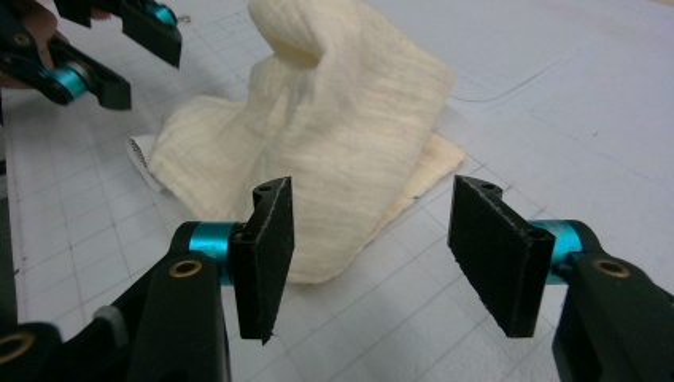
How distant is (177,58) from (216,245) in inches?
7.21

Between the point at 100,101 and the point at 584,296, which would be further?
the point at 100,101

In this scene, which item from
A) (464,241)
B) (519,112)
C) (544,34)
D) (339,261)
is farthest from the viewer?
(544,34)

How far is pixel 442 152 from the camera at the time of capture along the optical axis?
208mm

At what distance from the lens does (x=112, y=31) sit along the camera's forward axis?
1.154ft

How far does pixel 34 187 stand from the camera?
0.219 meters

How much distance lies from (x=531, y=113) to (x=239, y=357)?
221 mm

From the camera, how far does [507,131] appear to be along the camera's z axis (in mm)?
215

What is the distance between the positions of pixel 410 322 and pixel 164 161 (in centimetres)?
16.2

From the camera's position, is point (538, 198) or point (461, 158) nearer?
point (538, 198)

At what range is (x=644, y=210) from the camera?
0.566 ft

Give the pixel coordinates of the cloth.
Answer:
[342,136]

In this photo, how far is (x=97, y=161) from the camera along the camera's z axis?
0.229 metres

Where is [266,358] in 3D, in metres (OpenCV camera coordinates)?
(-0.029, 0.070, 0.143)

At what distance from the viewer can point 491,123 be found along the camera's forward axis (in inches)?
8.69

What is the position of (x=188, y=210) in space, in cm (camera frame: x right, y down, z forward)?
(-8.4, 1.2, 19.5)

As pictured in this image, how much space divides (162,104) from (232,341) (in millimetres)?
195

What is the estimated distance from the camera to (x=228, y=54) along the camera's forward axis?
0.301 m
